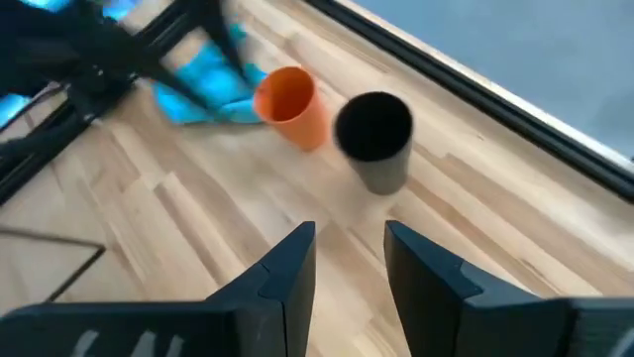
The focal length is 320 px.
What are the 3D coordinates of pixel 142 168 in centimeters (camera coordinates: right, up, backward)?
(-30.0, 2.0, -53.1)

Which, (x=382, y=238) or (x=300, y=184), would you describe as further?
(x=300, y=184)

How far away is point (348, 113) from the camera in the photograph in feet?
1.070

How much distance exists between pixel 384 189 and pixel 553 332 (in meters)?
0.353

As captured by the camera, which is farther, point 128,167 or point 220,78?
point 128,167

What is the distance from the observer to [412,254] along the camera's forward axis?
78 millimetres

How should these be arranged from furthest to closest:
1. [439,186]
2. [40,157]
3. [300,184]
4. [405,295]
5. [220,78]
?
[40,157]
[220,78]
[300,184]
[439,186]
[405,295]

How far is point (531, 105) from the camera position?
1.314ft

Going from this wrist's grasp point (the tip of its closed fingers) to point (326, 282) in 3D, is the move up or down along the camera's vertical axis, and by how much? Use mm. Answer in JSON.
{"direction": "down", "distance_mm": 107}

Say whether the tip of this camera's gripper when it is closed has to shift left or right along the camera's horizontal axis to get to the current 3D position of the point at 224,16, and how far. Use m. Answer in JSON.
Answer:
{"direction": "left", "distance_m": 0.074}

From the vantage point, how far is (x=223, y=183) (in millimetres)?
479

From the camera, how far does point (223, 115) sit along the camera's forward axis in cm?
48.9

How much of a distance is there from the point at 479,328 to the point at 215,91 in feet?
1.647

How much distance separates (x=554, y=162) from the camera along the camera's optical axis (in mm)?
375

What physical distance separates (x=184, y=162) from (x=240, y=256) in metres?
0.188

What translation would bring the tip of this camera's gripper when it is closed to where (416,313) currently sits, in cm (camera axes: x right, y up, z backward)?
(1.2, -1.4, 3.1)

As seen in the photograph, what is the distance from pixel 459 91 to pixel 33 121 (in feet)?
2.618

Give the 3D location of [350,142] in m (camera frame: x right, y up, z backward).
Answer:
(0.030, 0.041, -0.349)

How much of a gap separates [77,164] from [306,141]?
44.5cm

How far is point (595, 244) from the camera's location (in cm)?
33.8

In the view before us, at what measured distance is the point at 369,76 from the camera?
47.6 cm

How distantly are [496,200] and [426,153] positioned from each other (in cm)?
10.0

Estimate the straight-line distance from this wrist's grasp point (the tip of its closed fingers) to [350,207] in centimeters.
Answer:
31.0

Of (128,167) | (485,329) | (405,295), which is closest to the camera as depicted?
(485,329)

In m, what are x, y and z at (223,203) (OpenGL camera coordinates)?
(-0.144, -0.035, -0.468)

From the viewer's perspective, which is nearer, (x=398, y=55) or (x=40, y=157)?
(x=398, y=55)

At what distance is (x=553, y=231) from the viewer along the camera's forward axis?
35.2cm
